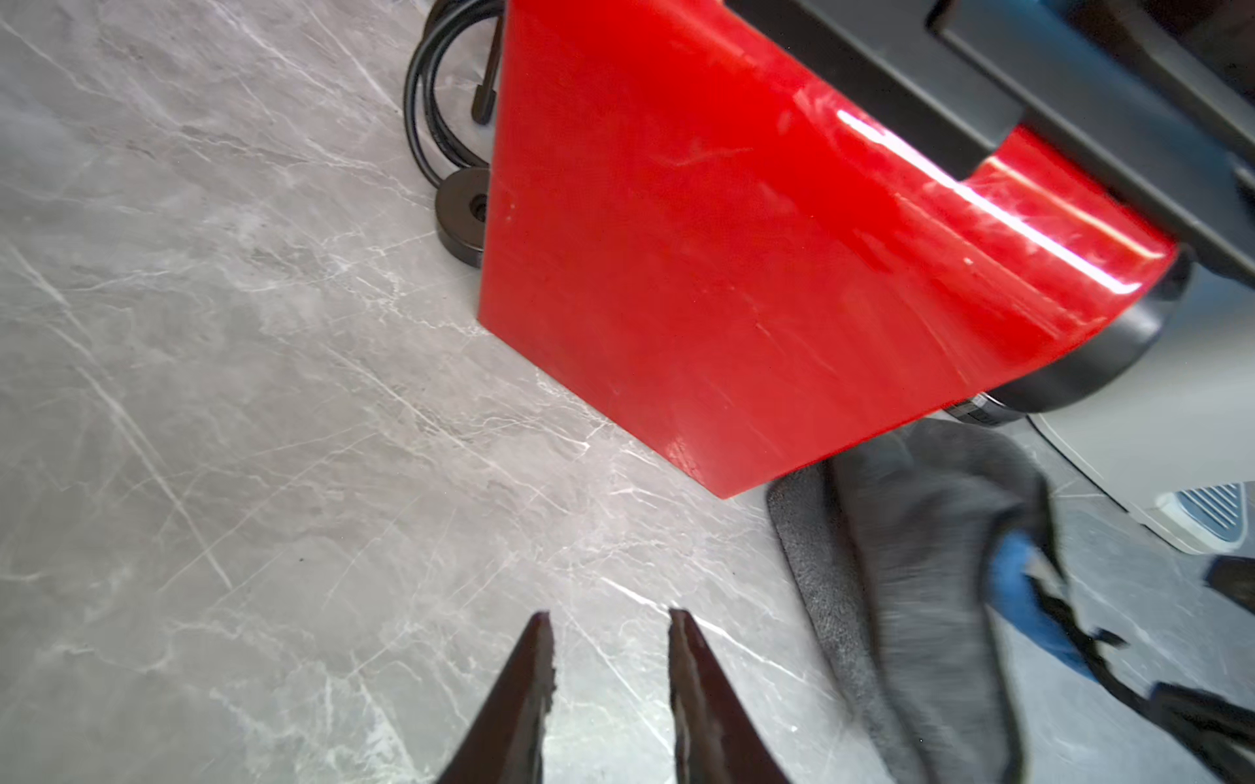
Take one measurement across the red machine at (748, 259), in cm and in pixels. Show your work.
Physical span ~ 18.0 cm
Endpoints: (494, 155), (1025, 374)
Span in the image = sqrt((1025 - 494)**2 + (374 - 155)**2) = 574 px
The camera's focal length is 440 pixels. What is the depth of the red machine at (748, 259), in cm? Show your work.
Depth = focal length * physical span / span in the image = 440 * 18.0 / 574 = 13.8 cm
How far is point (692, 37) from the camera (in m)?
0.108
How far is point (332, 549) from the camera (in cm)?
20.2
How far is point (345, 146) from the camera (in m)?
0.274
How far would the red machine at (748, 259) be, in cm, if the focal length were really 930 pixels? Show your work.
Depth = focal length * physical span / span in the image = 930 * 18.0 / 574 = 29.2 cm
